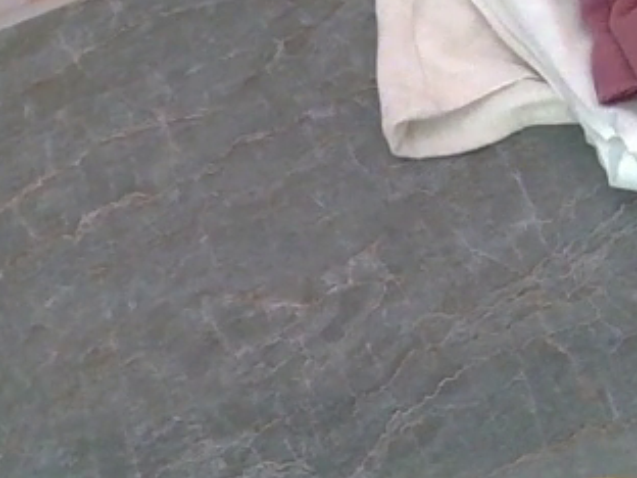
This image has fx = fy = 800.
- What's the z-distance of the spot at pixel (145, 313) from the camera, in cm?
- 34.6 cm.
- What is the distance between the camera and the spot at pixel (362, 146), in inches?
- 13.6 in.
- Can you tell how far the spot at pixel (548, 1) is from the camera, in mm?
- 305 mm.
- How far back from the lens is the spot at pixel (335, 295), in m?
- 0.321 m.
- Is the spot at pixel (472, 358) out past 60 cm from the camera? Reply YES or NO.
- NO.
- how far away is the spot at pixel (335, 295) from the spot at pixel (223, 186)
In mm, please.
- 79 mm.
